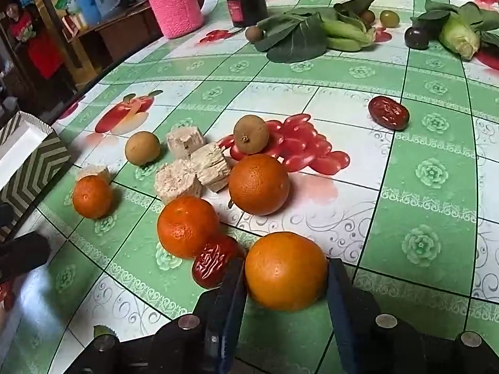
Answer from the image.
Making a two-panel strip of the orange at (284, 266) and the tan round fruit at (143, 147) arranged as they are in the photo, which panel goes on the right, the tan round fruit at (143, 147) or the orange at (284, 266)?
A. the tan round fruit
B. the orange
B
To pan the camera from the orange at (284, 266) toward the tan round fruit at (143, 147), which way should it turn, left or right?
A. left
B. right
A
